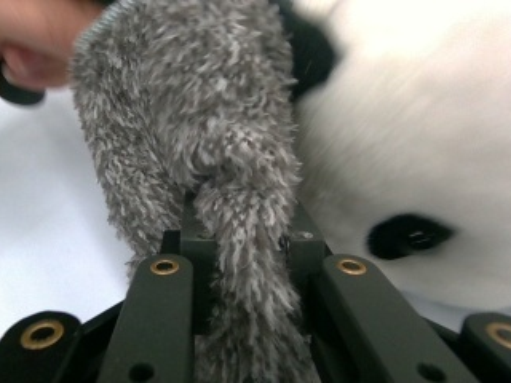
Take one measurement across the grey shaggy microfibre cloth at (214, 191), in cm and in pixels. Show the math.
Actual size ≈ 5.3 cm
Edges: (106, 199), (296, 185)
Size in pixels = √((296 − 106)² + (199 − 185)²) = 191 px
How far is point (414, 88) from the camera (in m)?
0.101
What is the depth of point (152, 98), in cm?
9.1
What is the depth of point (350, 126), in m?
0.113
